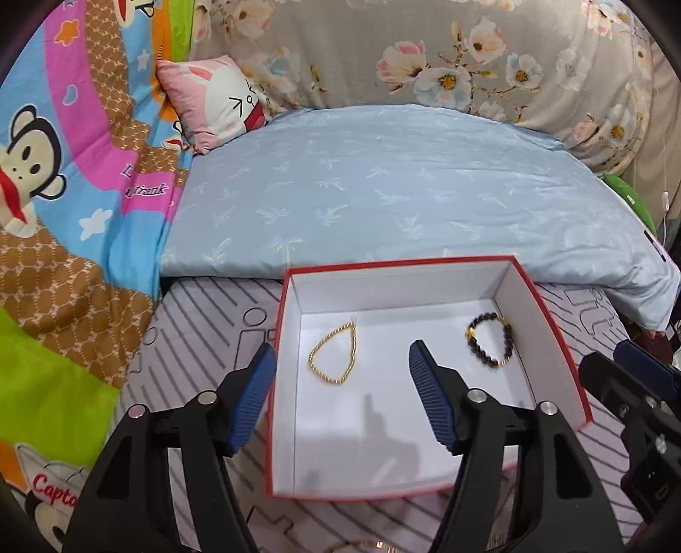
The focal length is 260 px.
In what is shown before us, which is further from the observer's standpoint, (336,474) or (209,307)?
(209,307)

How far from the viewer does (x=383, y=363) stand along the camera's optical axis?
226 mm

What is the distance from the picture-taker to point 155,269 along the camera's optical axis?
0.293 metres

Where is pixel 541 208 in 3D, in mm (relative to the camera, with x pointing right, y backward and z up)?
(366, -361, 124)

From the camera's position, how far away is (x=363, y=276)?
23.0cm

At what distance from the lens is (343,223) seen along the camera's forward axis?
1.065 ft

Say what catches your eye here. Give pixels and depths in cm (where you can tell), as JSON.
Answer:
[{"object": "pink bunny cushion", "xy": [213, 102], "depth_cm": 56.7}, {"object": "gold chain bracelet", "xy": [333, 360]}, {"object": "dark bead bracelet", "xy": [490, 345]}, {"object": "red-edged white box", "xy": [545, 317], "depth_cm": 17.7}, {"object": "light blue pillow", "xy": [404, 187], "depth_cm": 39.0}]

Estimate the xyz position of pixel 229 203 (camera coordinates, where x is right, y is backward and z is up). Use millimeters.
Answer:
(-178, -381, 117)

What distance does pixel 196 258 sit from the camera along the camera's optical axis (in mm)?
292

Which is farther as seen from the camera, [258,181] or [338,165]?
[338,165]

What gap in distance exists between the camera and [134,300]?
0.876 ft

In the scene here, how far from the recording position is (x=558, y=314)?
0.781 feet

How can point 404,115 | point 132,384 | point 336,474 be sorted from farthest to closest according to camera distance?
point 404,115 → point 132,384 → point 336,474

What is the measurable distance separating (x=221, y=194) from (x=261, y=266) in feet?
0.696

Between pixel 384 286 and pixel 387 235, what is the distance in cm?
9.0

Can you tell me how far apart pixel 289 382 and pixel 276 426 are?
50 millimetres

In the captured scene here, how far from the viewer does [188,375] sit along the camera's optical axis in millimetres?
218

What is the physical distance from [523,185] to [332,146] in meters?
0.429
